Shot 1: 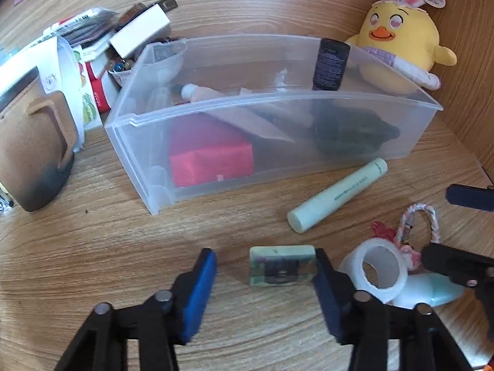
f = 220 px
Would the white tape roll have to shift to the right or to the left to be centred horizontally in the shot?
left
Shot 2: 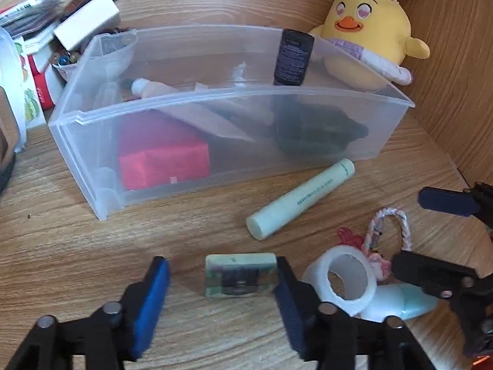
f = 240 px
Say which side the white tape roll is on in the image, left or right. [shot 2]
right
